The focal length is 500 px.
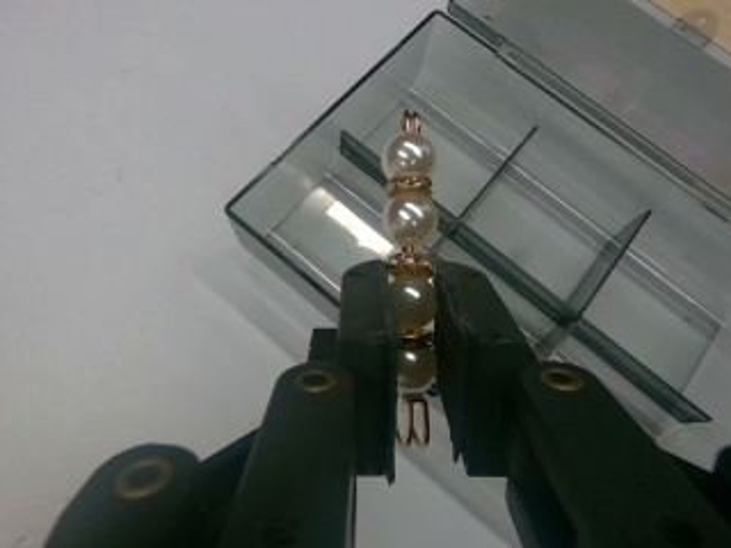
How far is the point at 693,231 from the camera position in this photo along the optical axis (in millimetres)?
199

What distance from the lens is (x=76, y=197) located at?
21.0cm

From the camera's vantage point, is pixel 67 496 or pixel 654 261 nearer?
pixel 67 496

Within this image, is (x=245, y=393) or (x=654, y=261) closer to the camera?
(x=245, y=393)

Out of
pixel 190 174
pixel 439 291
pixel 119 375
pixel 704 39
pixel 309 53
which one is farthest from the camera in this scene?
pixel 704 39

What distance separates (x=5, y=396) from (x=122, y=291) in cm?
5.5

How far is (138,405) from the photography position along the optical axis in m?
0.187

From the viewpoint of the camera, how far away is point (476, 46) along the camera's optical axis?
0.201 metres

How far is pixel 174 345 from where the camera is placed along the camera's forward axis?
0.195 m

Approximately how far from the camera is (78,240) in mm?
204

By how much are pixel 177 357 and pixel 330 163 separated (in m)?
0.102

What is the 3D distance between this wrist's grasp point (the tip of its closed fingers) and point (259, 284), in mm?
107

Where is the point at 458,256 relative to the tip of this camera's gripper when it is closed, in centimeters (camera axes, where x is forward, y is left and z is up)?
(10.1, -3.1, 1.4)

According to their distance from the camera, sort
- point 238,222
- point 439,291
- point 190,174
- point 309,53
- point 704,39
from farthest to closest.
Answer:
point 704,39
point 309,53
point 190,174
point 238,222
point 439,291

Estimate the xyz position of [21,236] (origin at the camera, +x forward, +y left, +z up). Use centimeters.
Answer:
(20.2, 14.1, 1.5)

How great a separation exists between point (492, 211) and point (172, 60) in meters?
0.166

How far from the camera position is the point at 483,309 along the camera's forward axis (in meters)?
0.086

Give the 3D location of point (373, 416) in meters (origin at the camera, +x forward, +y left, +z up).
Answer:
(0.078, -0.001, -0.022)

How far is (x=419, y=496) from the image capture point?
0.186 meters

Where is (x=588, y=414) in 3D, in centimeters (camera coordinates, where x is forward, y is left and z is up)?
(6.3, -2.8, -1.8)

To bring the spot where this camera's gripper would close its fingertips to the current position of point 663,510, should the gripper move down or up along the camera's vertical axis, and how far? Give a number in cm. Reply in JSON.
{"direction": "down", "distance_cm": 1.7}

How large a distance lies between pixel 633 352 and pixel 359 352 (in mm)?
179

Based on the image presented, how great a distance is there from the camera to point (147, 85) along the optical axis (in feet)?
0.753

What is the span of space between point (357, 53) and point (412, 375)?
0.645 feet

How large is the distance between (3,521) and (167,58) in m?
0.202

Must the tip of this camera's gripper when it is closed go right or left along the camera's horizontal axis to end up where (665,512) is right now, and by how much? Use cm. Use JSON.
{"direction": "right", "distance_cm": 2.0}

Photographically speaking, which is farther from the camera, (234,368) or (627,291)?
(627,291)
